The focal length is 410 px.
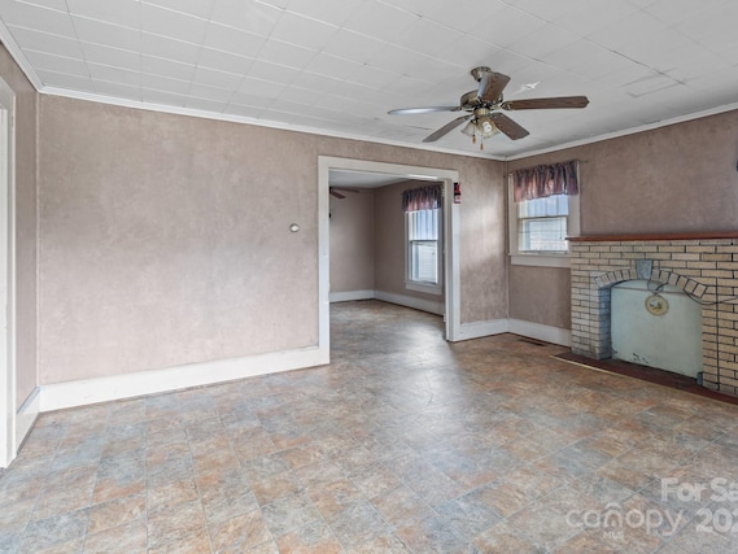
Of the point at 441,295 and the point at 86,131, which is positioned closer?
the point at 86,131

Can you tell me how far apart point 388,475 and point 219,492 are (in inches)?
36.9

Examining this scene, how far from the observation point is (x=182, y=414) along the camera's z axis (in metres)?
3.30

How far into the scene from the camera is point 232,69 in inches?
119

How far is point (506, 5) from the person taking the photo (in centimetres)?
218

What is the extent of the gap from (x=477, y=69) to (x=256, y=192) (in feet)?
7.85

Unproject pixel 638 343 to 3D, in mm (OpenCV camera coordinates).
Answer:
(2997, 734, 4425)

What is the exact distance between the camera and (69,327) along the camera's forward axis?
3.49 metres

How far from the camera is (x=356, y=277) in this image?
971 cm

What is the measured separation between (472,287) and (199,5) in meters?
4.54

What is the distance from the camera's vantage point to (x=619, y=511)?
78.7 inches

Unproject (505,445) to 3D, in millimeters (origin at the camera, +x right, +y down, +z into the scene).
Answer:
(908, 1121, 2677)

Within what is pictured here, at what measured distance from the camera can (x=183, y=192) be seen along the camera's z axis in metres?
3.85

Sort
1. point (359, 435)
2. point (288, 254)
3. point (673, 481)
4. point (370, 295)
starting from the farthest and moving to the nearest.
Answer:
point (370, 295)
point (288, 254)
point (359, 435)
point (673, 481)

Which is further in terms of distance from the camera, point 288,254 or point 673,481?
point 288,254

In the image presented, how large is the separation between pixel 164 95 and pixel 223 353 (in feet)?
7.87

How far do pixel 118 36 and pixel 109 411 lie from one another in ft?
9.10

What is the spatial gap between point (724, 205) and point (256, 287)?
15.0 ft

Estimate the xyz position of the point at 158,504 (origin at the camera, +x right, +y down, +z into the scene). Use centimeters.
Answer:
(-109, 118, 215)

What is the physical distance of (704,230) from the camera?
152 inches

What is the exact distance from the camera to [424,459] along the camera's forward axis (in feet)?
8.29

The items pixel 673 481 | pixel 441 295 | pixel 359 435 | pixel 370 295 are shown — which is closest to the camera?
pixel 673 481

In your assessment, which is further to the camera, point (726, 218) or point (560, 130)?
point (560, 130)
